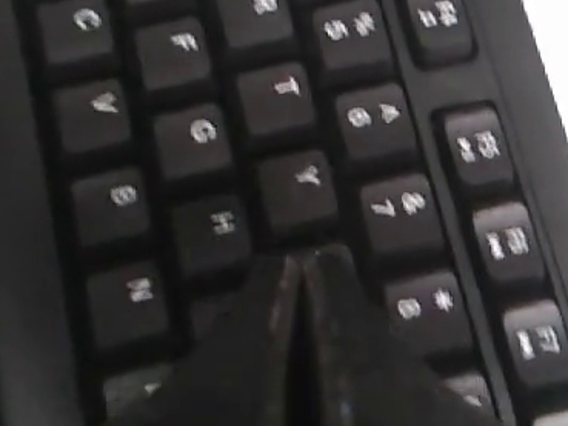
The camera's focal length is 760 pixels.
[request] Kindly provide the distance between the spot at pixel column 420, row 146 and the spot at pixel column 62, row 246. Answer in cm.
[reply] 7.6 cm
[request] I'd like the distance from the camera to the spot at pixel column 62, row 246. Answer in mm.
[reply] 156 mm
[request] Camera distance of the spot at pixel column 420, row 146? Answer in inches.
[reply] 6.2 in
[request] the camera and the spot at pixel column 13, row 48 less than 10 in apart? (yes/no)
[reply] yes
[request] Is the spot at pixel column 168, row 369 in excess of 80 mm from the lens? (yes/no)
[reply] yes
